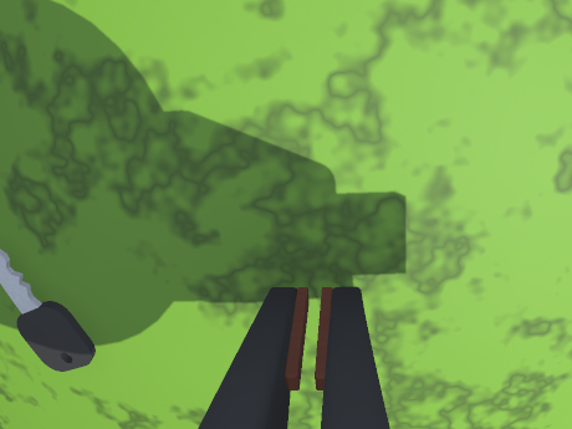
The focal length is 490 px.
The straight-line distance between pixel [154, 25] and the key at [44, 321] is 8.6 cm.
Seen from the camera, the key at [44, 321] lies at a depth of 12.4 cm.
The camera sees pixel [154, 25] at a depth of 8.9 cm.
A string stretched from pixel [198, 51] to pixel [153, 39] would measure 1.0 cm.
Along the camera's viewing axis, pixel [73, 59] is 9.4 cm out.
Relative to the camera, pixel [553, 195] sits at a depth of 9.5 cm.
